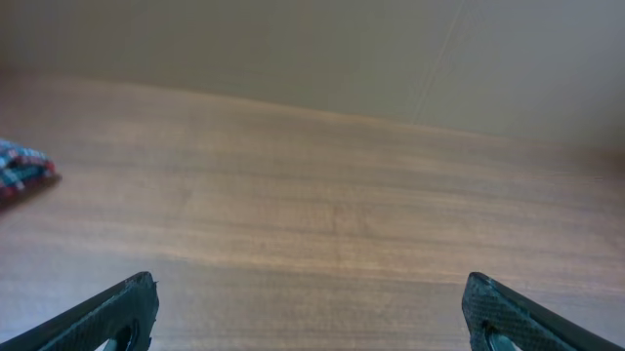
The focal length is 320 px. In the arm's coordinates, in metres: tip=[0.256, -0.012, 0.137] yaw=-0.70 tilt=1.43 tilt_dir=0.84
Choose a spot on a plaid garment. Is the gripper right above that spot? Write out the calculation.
Plaid garment: at (26, 166)
Going straight down, the gripper lands: below the picture
Gap right in the picture ≈ -0.262 m
Gap up in the picture ≈ 0.201 m
Picture right, in the arm's axes = (cos(yaw), sin(yaw)) = (cos(-0.70), sin(-0.70)) = (0.765, -0.644)
Picture up, in the arm's axes = (-sin(yaw), cos(yaw)) = (0.644, 0.765)
Move = gap right · picture right + gap up · picture up = -0.262 · (0.765, -0.644) + 0.201 · (0.644, 0.765) = (-0.071, 0.322) m
Target = tip + move = (0.256, -0.012) + (-0.071, 0.322) = (0.185, 0.310) m
Length of the move = √((-0.071)² + 0.322²) = 0.330 m
Lined up (within 0.02 m)? 0.330 ≥ 0.02, so no
